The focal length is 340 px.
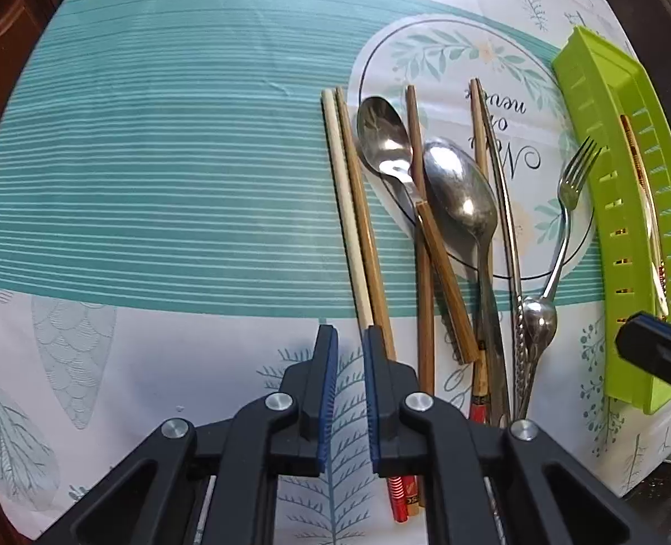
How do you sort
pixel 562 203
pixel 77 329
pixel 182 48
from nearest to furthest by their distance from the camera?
pixel 77 329
pixel 182 48
pixel 562 203

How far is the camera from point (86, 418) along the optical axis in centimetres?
13.2

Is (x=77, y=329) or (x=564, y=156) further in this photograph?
(x=564, y=156)

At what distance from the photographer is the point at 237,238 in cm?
15.6

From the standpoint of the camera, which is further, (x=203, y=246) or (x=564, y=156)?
(x=564, y=156)

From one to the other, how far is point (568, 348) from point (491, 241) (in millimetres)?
100

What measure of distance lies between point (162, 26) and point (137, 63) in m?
0.033

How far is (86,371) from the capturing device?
13.5cm

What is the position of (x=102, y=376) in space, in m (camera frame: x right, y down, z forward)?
(-0.116, 0.054, 0.137)

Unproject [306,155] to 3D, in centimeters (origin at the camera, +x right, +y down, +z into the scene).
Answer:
(-1.5, -5.9, 16.5)

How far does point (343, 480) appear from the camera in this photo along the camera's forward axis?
0.152 metres

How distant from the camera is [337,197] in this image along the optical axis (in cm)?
16.6

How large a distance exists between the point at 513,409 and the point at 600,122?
207mm

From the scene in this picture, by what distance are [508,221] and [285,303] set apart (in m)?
0.131

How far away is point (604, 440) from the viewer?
0.601ft

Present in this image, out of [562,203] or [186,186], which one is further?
[562,203]

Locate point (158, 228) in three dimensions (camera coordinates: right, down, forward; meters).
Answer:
(-0.086, -0.020, 0.149)

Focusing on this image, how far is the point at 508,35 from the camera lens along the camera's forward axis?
0.674 feet

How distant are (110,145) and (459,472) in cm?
20.3

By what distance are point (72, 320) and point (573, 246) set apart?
0.302m

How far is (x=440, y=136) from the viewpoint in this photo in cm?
18.0

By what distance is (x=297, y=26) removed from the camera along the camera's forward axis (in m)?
0.172

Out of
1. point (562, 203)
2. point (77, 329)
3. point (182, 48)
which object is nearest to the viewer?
point (77, 329)
